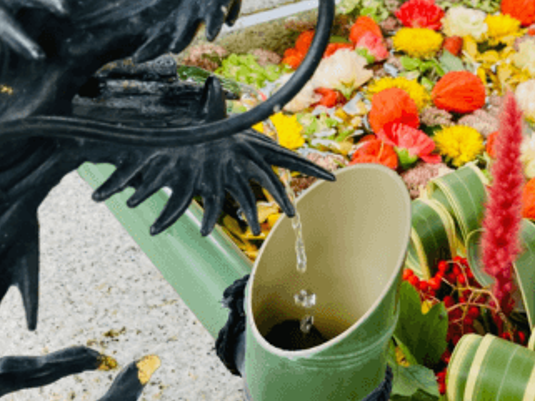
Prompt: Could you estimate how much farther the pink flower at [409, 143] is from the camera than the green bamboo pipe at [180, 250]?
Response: 0.171 meters

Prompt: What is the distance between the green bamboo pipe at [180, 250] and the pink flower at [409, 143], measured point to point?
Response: 0.236 meters

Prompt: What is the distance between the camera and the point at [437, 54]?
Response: 0.872 meters

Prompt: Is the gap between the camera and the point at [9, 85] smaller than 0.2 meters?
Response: no

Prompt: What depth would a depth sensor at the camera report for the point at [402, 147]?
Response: 0.735 meters

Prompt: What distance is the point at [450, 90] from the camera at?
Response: 0.781 meters

